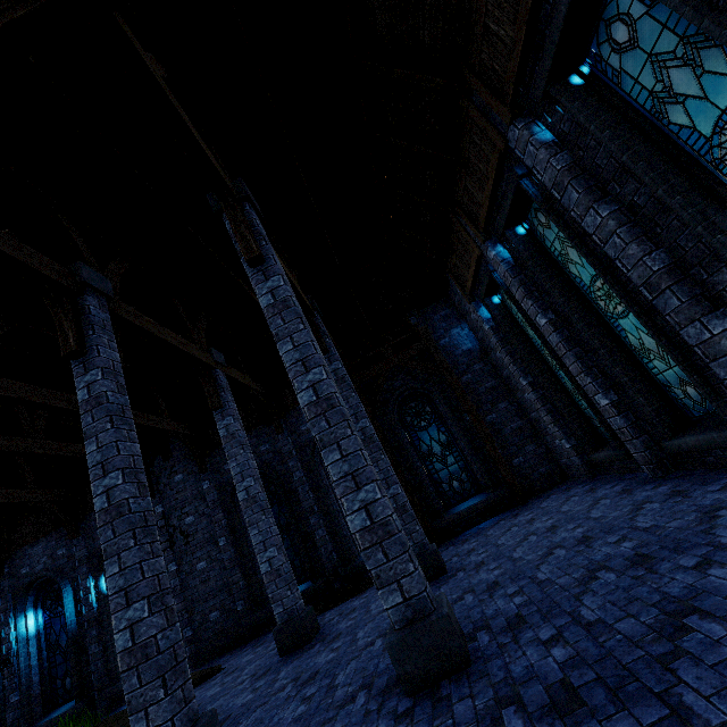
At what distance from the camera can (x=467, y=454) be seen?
1139 cm

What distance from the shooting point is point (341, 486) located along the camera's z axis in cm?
431

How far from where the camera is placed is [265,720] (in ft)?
15.4

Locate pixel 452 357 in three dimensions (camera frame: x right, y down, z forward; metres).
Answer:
(3.07, -0.22, 12.52)

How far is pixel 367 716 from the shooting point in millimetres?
3574

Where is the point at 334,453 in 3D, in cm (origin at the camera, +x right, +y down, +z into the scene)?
(-35, 111, 445)

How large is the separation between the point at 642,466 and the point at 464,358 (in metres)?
6.28

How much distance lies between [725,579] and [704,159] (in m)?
4.10

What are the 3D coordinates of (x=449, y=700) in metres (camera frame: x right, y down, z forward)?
(0.75, 2.94, 3.17)

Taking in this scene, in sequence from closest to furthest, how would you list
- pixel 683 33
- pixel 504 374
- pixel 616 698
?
pixel 616 698 < pixel 683 33 < pixel 504 374

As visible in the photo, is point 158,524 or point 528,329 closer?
point 528,329

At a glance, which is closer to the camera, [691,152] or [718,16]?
[718,16]

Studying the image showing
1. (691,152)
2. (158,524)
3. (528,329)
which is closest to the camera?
(691,152)

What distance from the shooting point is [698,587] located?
2.98 metres

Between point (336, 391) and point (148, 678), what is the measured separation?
3.79 meters

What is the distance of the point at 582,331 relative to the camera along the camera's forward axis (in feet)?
22.3

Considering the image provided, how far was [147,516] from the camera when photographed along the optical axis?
4910mm

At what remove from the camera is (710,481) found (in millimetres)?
5117

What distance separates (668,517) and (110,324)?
8745 mm

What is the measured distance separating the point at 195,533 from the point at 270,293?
10419 mm

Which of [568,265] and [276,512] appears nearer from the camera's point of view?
[568,265]

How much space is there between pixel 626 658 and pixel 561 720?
0.68 m

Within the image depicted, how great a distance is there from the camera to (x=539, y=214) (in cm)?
691
